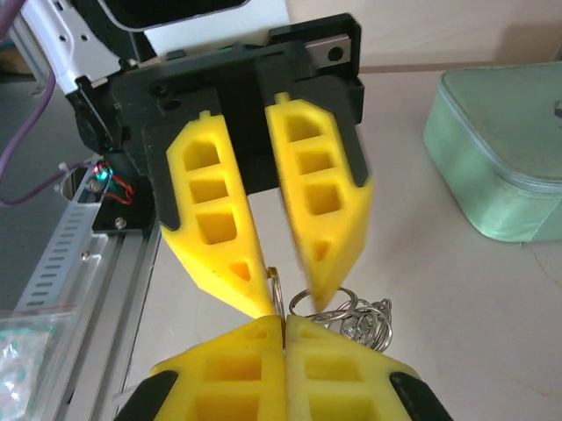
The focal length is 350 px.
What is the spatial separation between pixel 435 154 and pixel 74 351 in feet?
1.545

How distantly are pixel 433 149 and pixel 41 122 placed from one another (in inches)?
24.21

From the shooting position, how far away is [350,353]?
0.233 feet

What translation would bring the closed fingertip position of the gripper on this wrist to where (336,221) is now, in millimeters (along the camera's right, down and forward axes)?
(15, -30, 6)

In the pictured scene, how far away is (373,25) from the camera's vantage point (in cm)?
63.0

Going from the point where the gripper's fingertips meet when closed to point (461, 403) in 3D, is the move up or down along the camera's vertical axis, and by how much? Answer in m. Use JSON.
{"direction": "down", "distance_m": 0.122}

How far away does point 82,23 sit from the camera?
0.324 meters

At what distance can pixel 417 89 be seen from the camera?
1.976 ft

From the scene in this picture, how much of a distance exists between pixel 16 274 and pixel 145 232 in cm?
14.0

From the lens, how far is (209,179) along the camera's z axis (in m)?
0.106

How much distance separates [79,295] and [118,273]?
0.042 metres

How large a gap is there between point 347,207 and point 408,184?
0.374 m

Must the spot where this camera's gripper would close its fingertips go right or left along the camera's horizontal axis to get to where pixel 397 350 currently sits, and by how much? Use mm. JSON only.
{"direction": "right", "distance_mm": 104}

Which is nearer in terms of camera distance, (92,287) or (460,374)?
(460,374)

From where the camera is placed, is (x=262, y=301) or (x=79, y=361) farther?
(x=79, y=361)

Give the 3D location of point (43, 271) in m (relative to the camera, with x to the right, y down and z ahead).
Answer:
(-0.257, 0.067, 0.373)

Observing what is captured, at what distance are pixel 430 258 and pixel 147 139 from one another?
1.102 feet

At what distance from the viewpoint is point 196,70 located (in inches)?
4.81

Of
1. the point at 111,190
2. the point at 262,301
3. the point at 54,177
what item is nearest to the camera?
the point at 262,301

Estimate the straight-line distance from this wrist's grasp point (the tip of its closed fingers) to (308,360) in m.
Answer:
0.024

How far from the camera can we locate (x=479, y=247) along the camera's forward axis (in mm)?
375

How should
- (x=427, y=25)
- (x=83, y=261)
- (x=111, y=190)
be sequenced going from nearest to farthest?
(x=83, y=261) < (x=111, y=190) < (x=427, y=25)

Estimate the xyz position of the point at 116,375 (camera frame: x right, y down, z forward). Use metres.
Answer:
(-0.143, 0.145, 0.299)

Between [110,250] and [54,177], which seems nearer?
[110,250]

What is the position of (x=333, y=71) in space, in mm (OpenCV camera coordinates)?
(23, -58, 144)

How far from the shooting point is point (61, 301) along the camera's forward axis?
0.347m

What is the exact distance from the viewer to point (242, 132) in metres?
0.142
